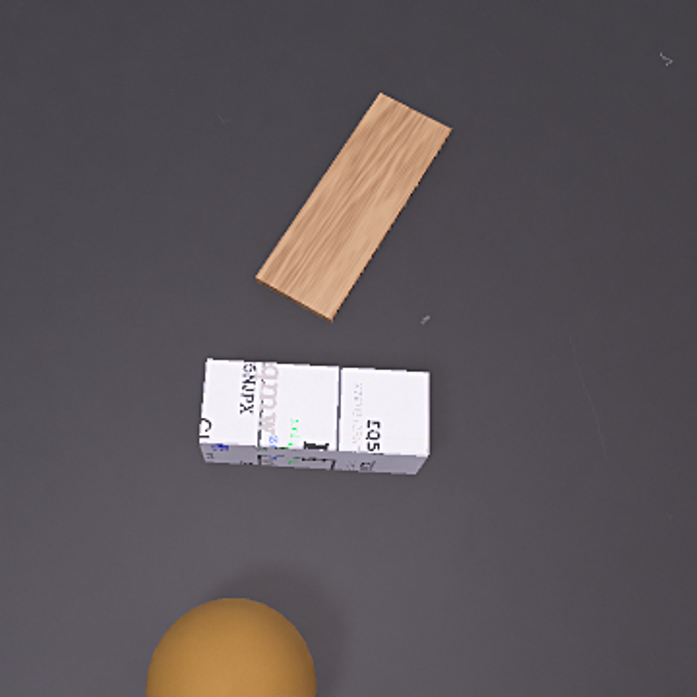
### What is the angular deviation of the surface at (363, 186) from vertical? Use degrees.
~90 deg

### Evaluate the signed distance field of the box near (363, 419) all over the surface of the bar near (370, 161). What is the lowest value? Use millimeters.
~28 mm

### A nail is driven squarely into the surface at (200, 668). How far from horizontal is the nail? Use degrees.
~69 deg

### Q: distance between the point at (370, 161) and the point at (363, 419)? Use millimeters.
~122 mm

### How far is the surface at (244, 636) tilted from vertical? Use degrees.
~55 deg

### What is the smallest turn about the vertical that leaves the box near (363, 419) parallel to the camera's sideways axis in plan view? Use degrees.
~2 deg

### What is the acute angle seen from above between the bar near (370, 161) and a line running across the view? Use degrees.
~60 deg

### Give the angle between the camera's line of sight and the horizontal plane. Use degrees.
~69 deg

